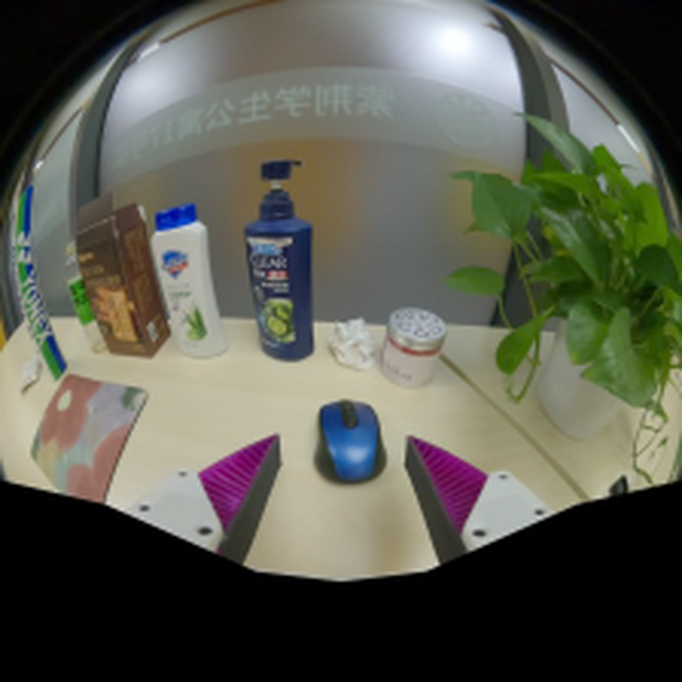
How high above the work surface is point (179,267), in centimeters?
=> 13.3cm.
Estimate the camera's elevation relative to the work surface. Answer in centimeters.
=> 22.4cm.
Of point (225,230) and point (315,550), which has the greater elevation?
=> Point (225,230).
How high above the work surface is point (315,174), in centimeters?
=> 22.2cm.
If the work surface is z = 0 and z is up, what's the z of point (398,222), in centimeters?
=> 14.6cm.
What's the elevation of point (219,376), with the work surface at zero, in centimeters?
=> 0.0cm.
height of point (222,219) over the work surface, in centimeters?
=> 15.0cm.
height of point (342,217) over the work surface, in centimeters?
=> 14.8cm.
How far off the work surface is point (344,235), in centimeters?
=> 11.4cm.
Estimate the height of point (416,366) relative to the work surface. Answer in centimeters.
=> 3.6cm.
